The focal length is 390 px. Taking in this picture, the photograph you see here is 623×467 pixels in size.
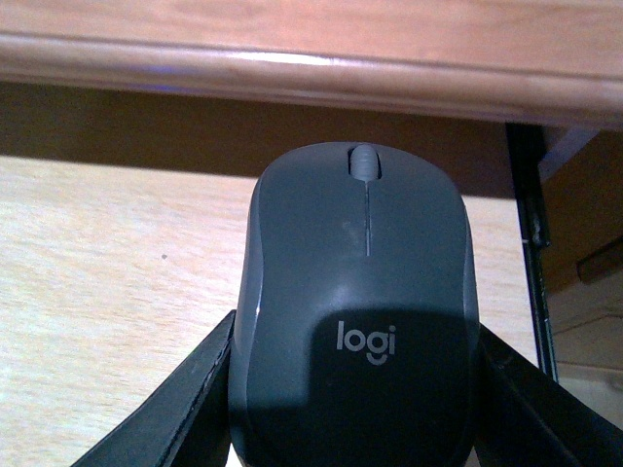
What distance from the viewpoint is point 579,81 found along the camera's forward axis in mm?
126

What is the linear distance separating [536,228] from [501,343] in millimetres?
127

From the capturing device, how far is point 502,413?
0.08m

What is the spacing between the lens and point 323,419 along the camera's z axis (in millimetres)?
72

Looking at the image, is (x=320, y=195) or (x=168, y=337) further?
(x=168, y=337)

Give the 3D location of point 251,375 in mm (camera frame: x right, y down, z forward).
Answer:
(-12, 27, 77)

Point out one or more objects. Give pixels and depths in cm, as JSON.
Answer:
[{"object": "mouse", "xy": [363, 322], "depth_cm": 7.7}, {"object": "pale pull-out shelf", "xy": [107, 301], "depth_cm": 17.7}]

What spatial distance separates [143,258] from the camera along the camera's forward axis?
7.32 inches

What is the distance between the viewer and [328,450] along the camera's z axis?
0.07 meters

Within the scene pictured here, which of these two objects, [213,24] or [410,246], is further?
[213,24]

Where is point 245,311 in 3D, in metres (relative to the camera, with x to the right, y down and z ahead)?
(-0.014, 0.016, 0.082)

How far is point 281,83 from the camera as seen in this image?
135mm

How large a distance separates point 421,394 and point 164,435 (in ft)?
0.15

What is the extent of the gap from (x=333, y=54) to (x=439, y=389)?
0.11 metres

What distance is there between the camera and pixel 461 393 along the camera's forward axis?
0.08 m

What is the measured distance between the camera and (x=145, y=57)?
0.438ft

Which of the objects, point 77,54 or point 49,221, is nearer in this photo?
point 77,54

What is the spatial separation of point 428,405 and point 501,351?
0.81 inches
